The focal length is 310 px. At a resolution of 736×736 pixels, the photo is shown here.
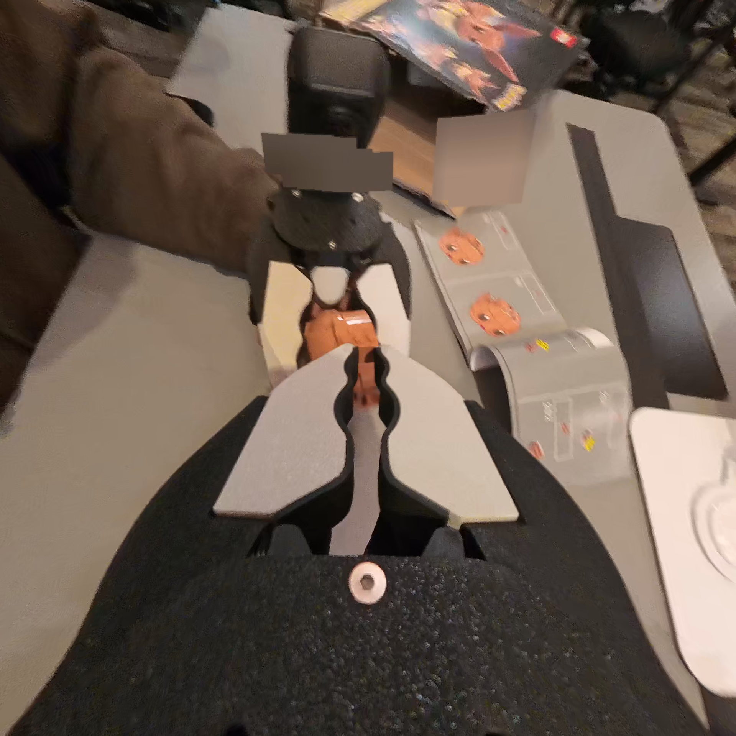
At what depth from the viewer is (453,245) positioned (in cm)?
36.2

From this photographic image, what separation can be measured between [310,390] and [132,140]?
1.006 ft

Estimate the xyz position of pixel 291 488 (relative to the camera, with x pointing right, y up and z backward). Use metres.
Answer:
(-0.017, -0.027, -0.068)

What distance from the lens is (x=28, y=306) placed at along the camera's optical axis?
24.9 centimetres

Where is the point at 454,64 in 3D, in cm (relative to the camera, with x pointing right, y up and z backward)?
(10.2, 35.5, -36.1)

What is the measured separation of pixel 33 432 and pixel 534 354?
40.9cm

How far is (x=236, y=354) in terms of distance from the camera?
0.282m

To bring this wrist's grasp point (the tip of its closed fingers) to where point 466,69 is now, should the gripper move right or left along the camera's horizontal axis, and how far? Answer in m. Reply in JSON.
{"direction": "right", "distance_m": 0.116}

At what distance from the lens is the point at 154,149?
0.844 ft

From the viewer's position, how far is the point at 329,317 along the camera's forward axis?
0.186 meters

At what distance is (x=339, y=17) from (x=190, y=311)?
0.379 m

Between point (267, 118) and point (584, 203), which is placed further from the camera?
point (584, 203)

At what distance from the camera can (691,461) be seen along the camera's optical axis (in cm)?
31.0

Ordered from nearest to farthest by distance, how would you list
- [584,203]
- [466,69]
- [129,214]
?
[129,214], [466,69], [584,203]

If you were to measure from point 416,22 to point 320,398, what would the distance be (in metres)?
0.520

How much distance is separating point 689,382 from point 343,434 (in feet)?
1.499

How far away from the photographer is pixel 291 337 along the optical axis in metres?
0.179

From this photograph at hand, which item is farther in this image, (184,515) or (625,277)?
(625,277)

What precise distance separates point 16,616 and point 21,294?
0.746ft

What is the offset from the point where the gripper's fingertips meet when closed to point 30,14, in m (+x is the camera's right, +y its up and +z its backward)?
(-0.238, 0.241, -0.074)

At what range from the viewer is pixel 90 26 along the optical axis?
9.82 inches

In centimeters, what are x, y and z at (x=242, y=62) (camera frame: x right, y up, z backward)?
(-17.1, 41.6, -42.1)

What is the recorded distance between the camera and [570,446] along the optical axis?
275mm

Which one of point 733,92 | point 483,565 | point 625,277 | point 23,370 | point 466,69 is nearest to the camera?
point 483,565

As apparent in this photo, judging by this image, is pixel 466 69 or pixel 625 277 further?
pixel 625 277

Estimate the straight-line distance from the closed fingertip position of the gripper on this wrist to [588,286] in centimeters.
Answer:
36.8

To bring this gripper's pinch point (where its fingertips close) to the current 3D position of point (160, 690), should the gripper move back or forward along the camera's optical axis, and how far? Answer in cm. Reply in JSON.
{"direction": "back", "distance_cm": 10.5}
